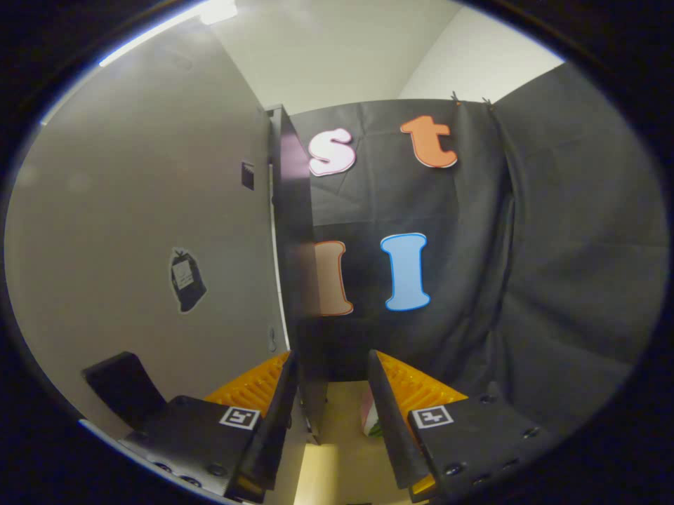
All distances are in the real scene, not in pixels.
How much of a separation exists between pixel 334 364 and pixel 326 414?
256 mm

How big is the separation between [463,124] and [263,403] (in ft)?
2.830

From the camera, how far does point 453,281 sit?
63.6 cm

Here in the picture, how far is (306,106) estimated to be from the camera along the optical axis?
4.216 feet

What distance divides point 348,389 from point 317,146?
1.030m

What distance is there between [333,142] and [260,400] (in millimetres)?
840

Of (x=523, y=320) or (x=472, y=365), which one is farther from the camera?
(x=472, y=365)

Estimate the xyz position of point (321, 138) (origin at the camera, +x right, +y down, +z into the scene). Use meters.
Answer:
(-0.056, -0.478, 0.743)

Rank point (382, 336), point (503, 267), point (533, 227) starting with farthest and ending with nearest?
point (382, 336) > point (503, 267) > point (533, 227)

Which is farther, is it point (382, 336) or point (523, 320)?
point (382, 336)

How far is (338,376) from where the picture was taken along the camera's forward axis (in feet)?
2.622

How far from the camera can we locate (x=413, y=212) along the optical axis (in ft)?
2.194

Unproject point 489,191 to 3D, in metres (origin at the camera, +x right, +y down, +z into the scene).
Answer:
(0.450, -0.212, 0.551)

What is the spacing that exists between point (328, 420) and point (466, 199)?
889 millimetres

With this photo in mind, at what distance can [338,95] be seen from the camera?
1.247 metres

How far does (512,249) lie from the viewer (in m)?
0.561

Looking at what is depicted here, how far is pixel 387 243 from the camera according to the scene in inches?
27.79

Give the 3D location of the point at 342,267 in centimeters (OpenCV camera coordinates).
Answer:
(1.7, 5.7, 76.1)

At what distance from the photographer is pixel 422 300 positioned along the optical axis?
2.239 feet

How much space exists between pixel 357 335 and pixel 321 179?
637 millimetres

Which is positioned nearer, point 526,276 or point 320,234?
point 526,276

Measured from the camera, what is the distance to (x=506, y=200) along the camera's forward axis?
544 millimetres

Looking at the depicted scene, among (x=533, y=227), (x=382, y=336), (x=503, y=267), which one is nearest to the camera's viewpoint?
(x=533, y=227)
